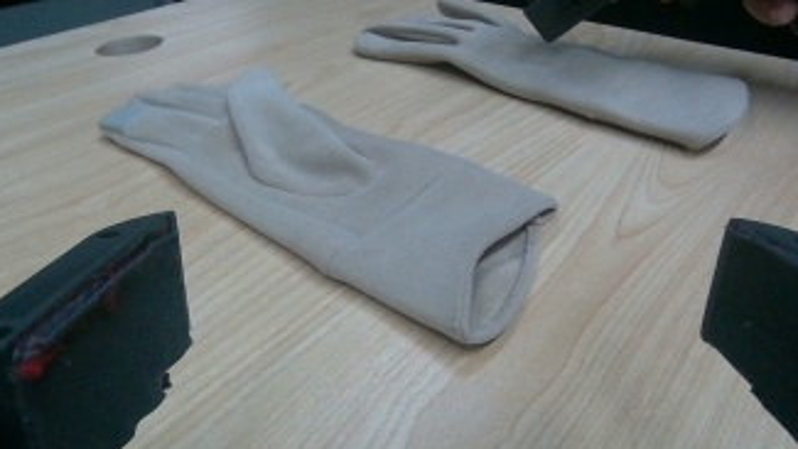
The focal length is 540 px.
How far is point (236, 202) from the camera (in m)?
0.230
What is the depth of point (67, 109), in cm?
32.0
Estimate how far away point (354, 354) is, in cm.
16.4
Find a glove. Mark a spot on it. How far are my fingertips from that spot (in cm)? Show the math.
Where the fingertips would meet: at (440, 251), depth ~ 11.4 cm
Glove: at (683, 106), depth ~ 27.7 cm
Ahead = object depth - fingertip depth = 27.7 - 11.4 = 16.3 cm
Right of the fingertips ~ 14.1 cm
Down from the fingertips ~ -6.5 cm
Distance = sqrt(ahead**2 + right**2 + down**2) = sqrt(16.3**2 + 14.1**2 + (-6.5)**2) = 22.5 cm
